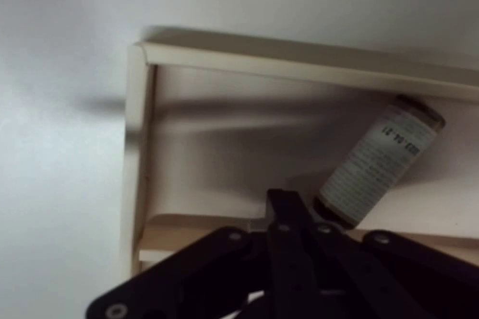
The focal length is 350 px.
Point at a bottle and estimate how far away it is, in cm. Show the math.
Location: (410, 124)
Endpoints: (355, 145), (397, 180)
Apparent size = √((397 − 355)² + (180 − 145)²) = 55 px
Physical size ≈ 2.4 cm
Distance from the camera = focal length × physical size / apparent size = 350 × 2.4 / 55 = 15.3 cm
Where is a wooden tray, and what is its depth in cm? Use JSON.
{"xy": [252, 109], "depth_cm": 16.0}
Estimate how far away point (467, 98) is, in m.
0.14
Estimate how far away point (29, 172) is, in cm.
16.3
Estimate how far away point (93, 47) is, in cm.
14.6
